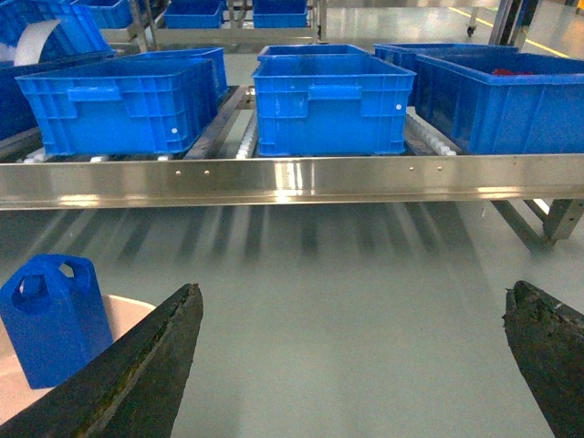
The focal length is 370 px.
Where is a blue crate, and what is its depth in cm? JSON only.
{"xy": [339, 104], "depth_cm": 73.5}
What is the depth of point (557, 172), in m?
0.669
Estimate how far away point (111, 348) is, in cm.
7.4
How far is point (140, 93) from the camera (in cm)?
74.4
